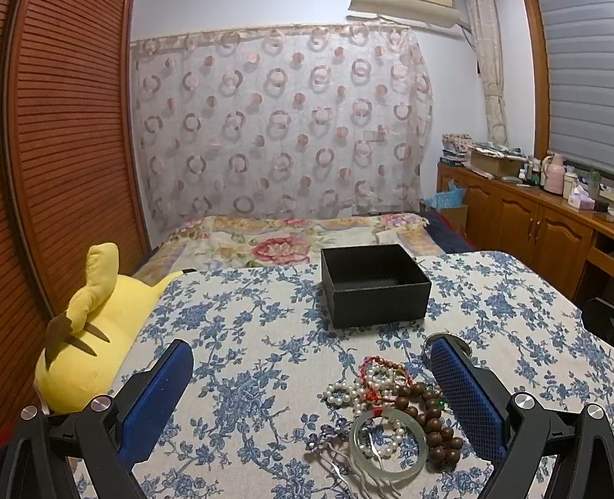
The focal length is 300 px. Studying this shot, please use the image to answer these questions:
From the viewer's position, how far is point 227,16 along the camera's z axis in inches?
65.98

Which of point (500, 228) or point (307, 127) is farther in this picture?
point (307, 127)

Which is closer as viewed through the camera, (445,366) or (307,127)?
(445,366)

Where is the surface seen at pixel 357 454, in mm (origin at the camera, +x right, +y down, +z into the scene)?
(42, 172, 203)

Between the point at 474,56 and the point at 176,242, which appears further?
the point at 474,56

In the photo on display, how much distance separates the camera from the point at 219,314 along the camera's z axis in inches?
15.95

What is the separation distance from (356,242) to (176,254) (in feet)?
2.637

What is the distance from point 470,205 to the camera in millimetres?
1884

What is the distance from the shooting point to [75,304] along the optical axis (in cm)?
43.5

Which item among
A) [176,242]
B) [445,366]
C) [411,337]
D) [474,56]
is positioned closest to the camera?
[445,366]

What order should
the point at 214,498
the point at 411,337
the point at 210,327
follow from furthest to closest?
the point at 210,327 → the point at 411,337 → the point at 214,498

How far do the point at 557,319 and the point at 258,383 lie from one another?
1.457 feet

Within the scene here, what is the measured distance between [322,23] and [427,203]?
1618mm

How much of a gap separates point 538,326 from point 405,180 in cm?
211.4

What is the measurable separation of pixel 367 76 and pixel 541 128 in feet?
4.471

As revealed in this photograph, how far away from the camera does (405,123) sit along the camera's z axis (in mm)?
2091

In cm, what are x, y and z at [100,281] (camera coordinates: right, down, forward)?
(-44.2, 6.6, 51.9)

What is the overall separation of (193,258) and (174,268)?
12.9cm

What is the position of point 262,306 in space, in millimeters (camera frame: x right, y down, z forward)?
(-65, 83, 420)

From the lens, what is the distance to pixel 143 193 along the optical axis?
82.71 inches

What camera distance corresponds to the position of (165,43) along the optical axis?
5.463 feet

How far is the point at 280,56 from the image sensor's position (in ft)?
6.053

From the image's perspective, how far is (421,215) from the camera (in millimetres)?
1664
